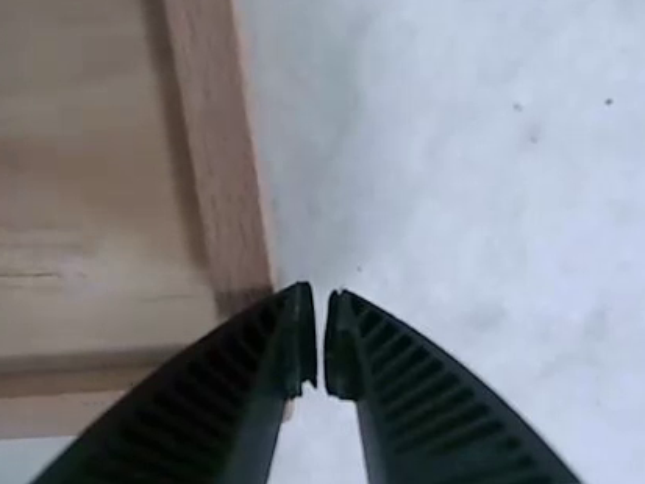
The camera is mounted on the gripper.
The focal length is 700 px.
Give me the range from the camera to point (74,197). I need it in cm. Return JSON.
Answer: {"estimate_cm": 13}
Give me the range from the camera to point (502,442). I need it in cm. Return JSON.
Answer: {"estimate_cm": 9}
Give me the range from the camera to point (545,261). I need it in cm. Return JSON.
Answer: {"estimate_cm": 14}
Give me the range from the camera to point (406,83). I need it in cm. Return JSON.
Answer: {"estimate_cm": 12}
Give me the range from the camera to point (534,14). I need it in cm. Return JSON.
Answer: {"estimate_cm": 12}
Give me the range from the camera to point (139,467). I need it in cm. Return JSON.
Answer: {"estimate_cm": 9}
